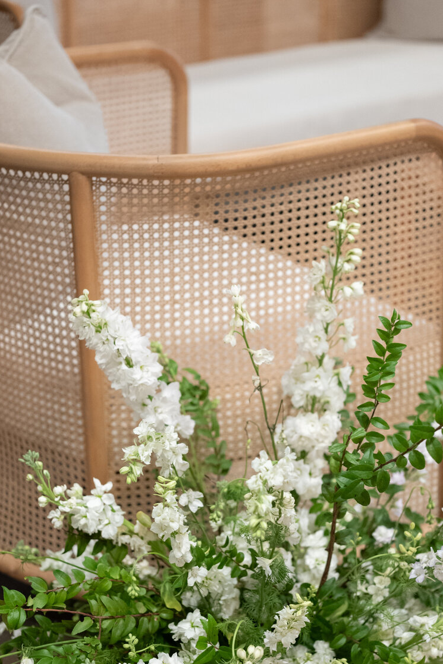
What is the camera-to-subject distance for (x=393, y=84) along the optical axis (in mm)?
3980

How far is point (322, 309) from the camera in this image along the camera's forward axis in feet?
5.42

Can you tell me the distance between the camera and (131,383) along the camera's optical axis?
61.2 inches

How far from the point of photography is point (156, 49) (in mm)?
2974

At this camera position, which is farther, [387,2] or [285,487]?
[387,2]

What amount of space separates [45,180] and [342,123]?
6.82ft

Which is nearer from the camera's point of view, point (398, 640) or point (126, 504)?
point (398, 640)

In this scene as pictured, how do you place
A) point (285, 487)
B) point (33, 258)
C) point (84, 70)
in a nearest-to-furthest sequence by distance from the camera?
point (285, 487)
point (33, 258)
point (84, 70)

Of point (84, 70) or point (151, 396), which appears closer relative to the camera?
point (151, 396)

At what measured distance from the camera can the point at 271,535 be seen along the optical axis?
60.7 inches

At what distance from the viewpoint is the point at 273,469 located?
148 cm

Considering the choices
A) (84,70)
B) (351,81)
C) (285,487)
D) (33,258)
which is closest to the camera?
(285,487)

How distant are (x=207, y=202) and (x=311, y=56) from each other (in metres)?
2.77

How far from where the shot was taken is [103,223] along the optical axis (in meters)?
1.79

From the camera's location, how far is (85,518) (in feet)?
4.98

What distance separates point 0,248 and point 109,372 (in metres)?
0.43

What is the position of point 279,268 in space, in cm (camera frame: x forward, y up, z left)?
(183, 10, -9)

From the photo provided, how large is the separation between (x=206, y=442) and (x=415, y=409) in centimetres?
34

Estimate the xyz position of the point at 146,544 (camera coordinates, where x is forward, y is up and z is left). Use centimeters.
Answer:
(165, -31, 11)

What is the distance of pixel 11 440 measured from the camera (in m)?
1.99

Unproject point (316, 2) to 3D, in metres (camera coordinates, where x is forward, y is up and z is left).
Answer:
(4.56, 1.31, -0.38)

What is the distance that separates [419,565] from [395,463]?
16 centimetres

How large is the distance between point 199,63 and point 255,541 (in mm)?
2974
